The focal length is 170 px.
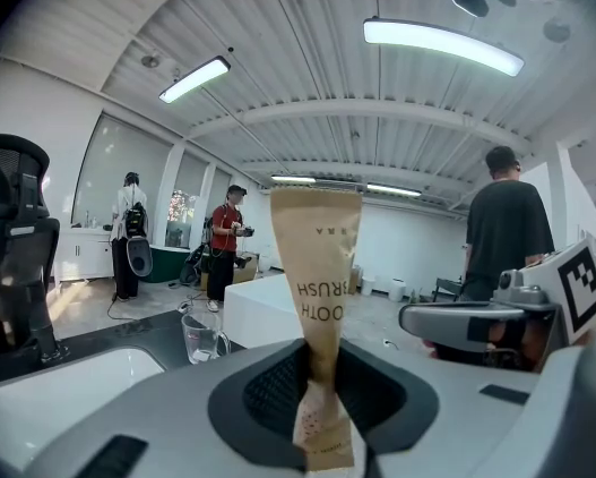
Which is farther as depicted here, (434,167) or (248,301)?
(434,167)

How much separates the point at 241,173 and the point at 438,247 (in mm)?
5958

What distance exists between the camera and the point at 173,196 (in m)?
3.242

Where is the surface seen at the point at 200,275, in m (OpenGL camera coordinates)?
(-1.723, -0.613, -2.810)

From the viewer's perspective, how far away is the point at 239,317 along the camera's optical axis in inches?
50.16

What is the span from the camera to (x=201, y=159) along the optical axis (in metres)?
3.611

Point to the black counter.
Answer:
[130,335]

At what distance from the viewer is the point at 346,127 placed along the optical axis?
92.59 inches

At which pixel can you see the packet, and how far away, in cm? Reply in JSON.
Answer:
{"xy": [314, 272], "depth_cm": 8.9}

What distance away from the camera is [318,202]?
3.70 inches

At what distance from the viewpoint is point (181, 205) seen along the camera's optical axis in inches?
136.60

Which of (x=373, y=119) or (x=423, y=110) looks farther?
(x=373, y=119)

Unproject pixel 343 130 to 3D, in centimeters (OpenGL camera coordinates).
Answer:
(67.1, 173.8, -245.0)

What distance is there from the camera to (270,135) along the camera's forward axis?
3.000 metres

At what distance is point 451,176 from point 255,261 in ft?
13.843

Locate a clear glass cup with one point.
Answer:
[200, 338]

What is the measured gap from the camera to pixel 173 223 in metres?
3.371

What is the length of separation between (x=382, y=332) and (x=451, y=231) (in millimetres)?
3940

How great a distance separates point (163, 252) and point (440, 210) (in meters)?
6.272

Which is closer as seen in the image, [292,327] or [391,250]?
[292,327]
